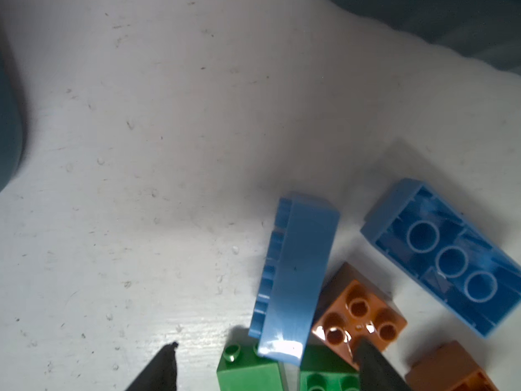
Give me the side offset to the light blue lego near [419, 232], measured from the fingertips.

Right by 6.6 cm

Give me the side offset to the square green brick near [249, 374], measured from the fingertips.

Left by 0.8 cm

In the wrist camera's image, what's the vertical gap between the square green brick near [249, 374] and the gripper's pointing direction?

Down by 4.8 cm

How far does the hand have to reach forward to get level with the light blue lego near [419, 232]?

4.0 cm

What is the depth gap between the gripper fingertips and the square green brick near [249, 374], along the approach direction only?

2.5 cm

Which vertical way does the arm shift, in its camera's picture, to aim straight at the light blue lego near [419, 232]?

Up

